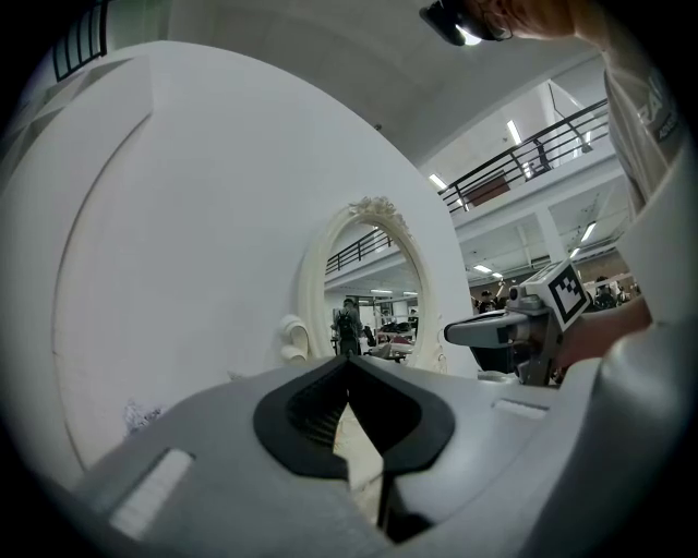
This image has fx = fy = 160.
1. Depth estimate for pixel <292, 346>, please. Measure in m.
0.342
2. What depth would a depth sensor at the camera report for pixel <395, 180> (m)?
0.854
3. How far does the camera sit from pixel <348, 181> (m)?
0.618
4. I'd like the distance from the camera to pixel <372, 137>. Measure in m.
0.897
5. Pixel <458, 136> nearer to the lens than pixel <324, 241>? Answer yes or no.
no
